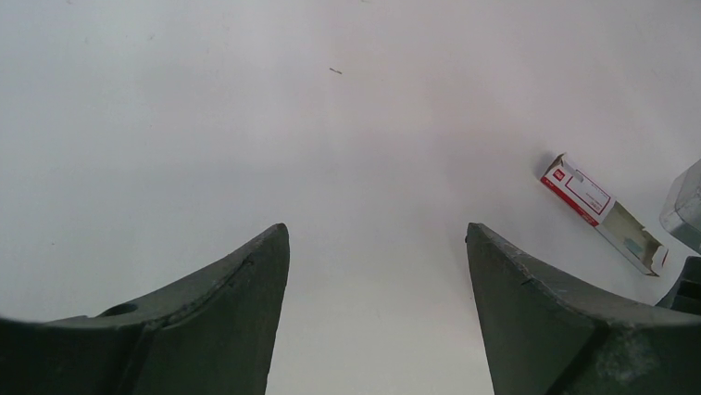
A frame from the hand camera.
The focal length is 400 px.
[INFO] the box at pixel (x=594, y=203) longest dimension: 14.1 cm
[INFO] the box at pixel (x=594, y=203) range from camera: 37.6 cm
